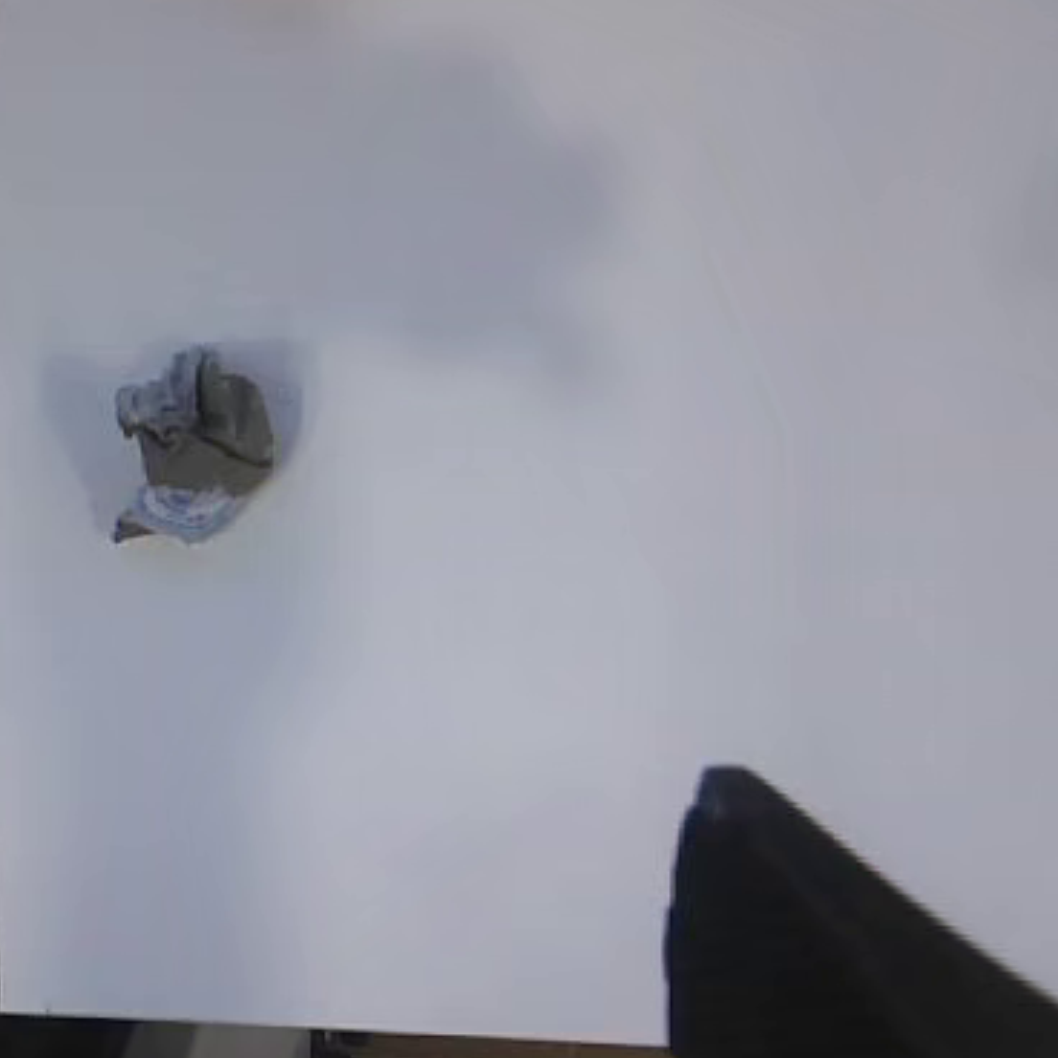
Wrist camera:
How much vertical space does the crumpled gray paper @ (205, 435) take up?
~1.2in

